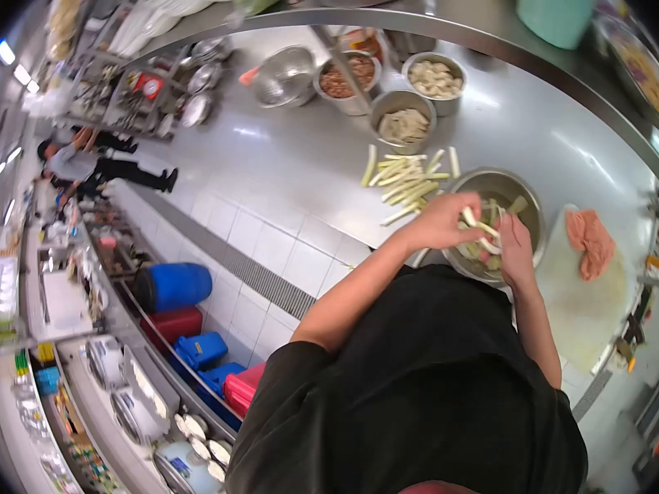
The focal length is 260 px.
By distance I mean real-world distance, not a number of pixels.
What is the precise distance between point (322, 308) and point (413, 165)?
427mm

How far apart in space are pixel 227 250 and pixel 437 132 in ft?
5.949

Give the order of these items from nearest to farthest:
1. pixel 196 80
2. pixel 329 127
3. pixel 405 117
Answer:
1. pixel 405 117
2. pixel 329 127
3. pixel 196 80

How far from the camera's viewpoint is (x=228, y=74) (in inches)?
34.81

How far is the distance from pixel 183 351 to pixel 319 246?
1.350m

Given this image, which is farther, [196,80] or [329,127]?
[196,80]

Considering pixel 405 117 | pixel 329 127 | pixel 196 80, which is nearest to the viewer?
pixel 405 117

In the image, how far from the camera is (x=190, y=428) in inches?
36.02

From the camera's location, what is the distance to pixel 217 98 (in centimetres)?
91.7

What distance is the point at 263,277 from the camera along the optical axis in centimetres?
184.5

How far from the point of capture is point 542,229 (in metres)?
0.405

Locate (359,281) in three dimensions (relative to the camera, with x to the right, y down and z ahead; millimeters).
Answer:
(45, 52, 382)

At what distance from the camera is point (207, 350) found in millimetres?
1811

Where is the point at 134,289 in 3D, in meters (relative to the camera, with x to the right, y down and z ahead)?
(-1.551, 0.326, 1.559)

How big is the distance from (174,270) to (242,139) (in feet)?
3.880

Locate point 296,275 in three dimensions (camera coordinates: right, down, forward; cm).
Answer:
(-23.3, 20.0, 176.9)

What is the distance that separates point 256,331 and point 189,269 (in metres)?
0.759

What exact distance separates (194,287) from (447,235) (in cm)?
205.6

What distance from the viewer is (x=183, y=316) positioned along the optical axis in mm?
1755

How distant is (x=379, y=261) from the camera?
38.3cm

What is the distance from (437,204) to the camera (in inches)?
14.10

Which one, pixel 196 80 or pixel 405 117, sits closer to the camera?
pixel 405 117
